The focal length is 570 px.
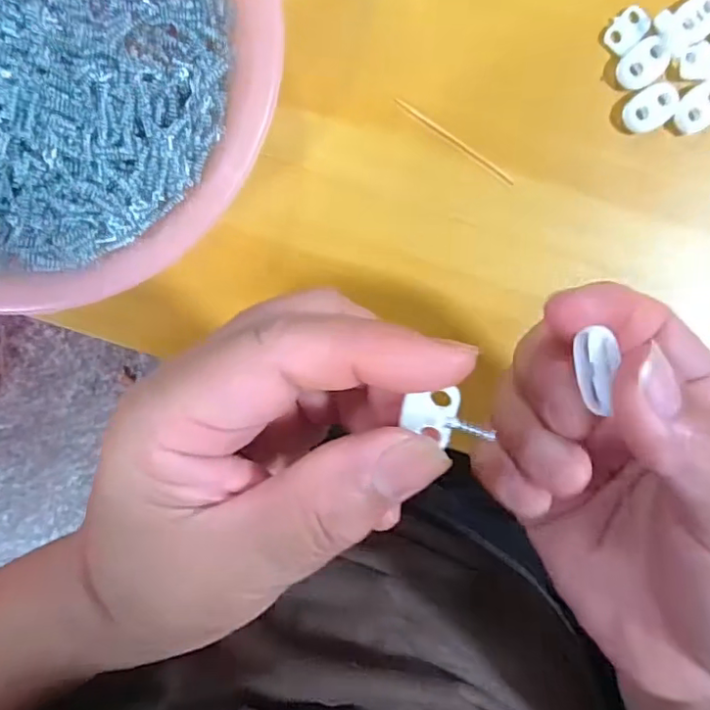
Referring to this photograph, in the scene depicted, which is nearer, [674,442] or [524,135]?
[674,442]

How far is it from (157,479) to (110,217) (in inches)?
4.90

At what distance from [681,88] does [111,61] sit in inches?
8.79

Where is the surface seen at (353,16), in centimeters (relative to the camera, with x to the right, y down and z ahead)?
(-0.1, -13.6, 22.4)

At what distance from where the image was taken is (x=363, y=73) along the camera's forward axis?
22.8 centimetres

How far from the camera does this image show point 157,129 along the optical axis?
0.215 metres

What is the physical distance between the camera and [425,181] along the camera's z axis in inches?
9.13

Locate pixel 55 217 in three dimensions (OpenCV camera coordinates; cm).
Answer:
(-11.3, -5.2, 21.6)

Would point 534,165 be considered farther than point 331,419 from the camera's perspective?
Yes

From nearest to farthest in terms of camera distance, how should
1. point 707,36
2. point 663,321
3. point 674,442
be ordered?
point 674,442 → point 663,321 → point 707,36

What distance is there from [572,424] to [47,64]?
0.223 meters

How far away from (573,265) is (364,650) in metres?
0.182

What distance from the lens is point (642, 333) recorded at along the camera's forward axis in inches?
5.85

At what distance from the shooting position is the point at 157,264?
0.671 feet

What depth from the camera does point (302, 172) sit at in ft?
0.756

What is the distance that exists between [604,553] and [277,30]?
20.1cm

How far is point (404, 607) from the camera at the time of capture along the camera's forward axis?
10.22 inches

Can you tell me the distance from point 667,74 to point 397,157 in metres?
0.112

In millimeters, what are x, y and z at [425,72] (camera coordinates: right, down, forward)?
(29, -115, 228)

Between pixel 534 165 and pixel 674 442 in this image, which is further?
pixel 534 165

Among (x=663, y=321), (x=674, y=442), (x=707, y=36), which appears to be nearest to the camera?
(x=674, y=442)

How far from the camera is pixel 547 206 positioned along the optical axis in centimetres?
22.7

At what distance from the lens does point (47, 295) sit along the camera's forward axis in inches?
8.37
